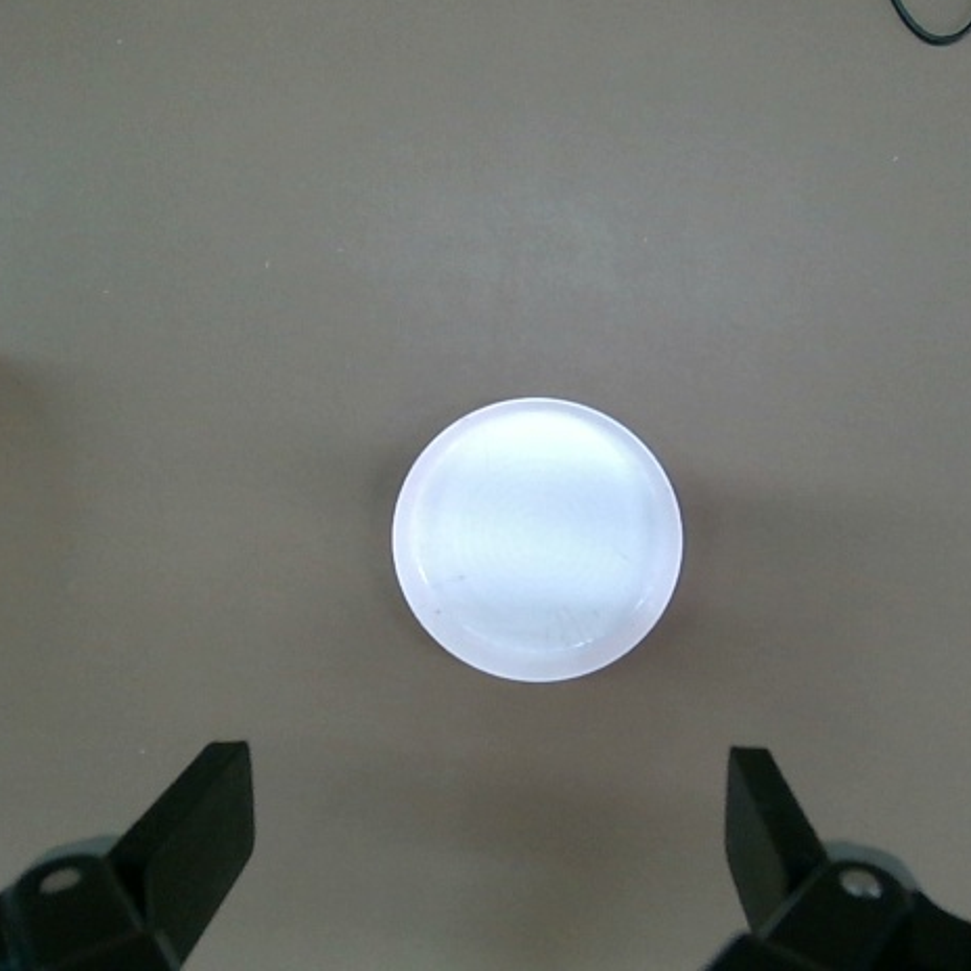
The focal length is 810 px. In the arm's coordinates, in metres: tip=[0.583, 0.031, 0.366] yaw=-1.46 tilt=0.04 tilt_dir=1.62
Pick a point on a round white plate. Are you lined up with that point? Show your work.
Round white plate: pixel (538, 515)
Where the gripper would land: (553, 500)
Gap right in the image ≈ -0.010 m
Gap up in the image ≈ -0.010 m
Image right, in the arm's axes = (cos(yaw), sin(yaw)) = (cos(-1.46), sin(-1.46)) = (0.111, -0.994)
Image up, in the arm's axes = (-sin(yaw), cos(yaw)) = (0.994, 0.111)
Move = gap right × image right + gap up × image up = -0.010 × (0.111, -0.994) + (-0.010) × (0.994, 0.111) = (-0.011, 0.009) m
Goal = tip + move = (0.583, 0.031) + (-0.011, 0.009) = (0.572, 0.040) m
Distance to move = √((-0.011)² + 0.009²) = 0.014 m
Lined up (within 0.02 m)? 0.014 < 0.02, so yes
